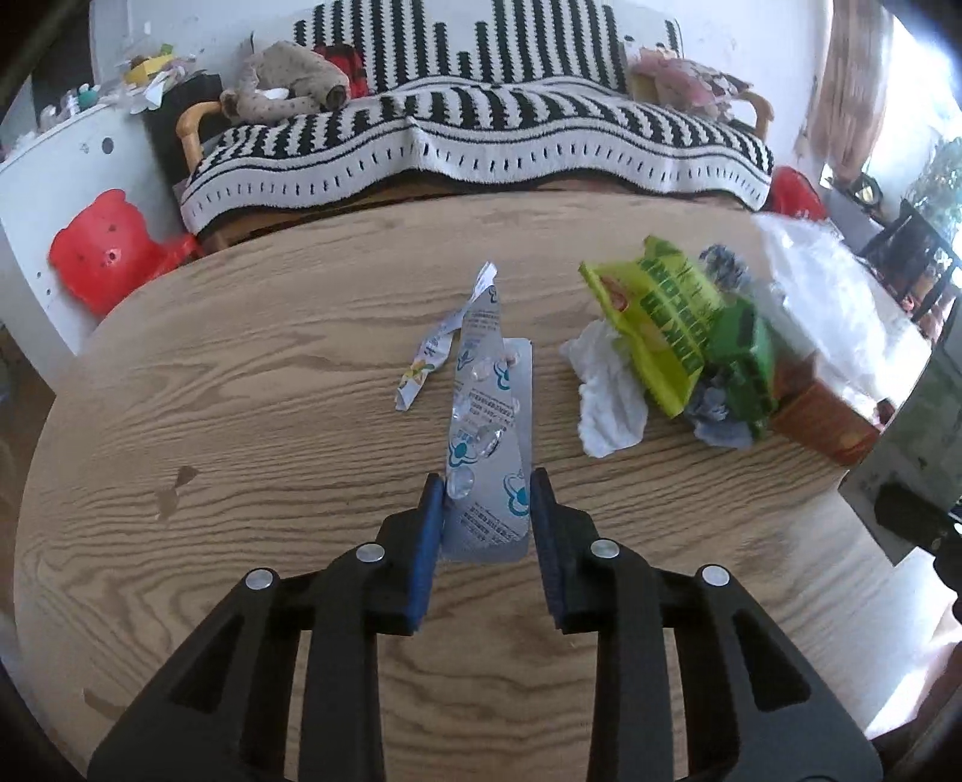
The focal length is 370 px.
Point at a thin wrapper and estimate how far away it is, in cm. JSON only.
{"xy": [433, 355], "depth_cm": 20.5}
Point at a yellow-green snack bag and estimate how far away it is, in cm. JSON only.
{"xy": [655, 313], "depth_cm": 14.7}
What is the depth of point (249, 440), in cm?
17.7
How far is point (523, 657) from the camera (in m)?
0.116
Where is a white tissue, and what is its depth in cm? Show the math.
Position in the image: (607, 397)
Endpoints: (591, 322), (619, 450)
Apparent size = √((619 - 591)² + (450 - 322)²) = 131 px
True size ≈ 6.3 cm
Depth = focal length × true size / apparent size = 370 × 6.3 / 131 = 17.8 cm
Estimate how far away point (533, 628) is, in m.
0.124
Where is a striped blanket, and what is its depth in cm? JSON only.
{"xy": [481, 138], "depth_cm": 65.7}
